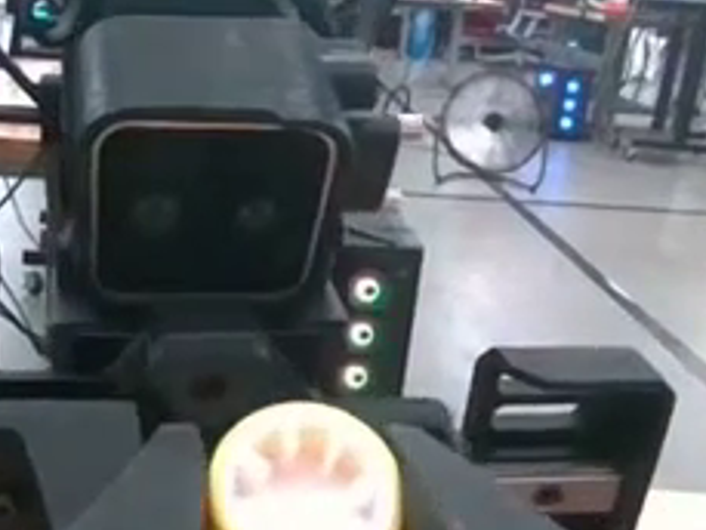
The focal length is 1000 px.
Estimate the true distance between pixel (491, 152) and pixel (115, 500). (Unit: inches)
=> 212.6 in
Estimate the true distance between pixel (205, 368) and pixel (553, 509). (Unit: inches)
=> 3.1 in
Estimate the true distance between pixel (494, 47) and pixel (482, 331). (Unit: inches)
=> 96.3 in
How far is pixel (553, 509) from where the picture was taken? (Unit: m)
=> 0.217 m
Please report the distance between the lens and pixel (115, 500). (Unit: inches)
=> 3.2 in
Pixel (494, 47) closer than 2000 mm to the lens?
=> nope
